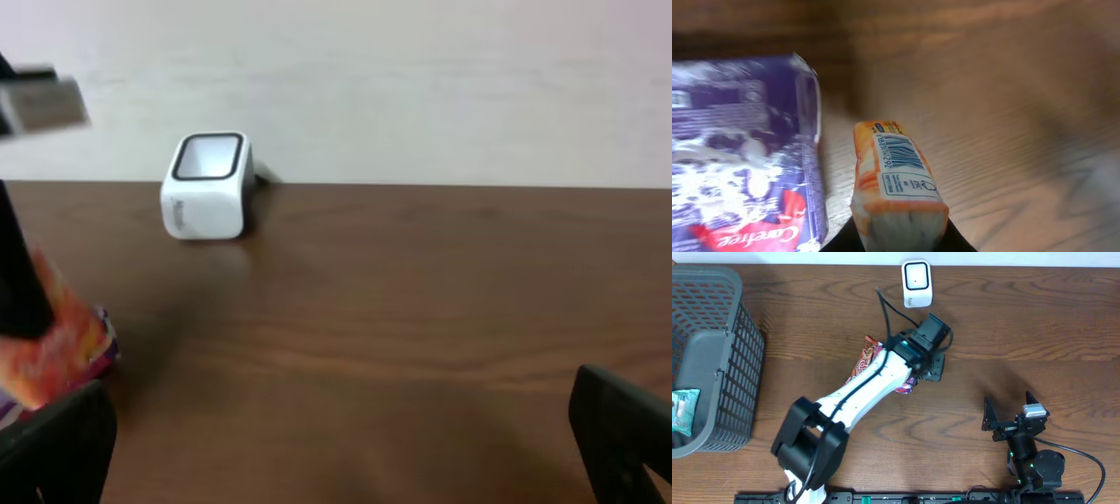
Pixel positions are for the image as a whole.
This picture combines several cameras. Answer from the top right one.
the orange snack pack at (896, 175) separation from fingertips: 0.025 meters
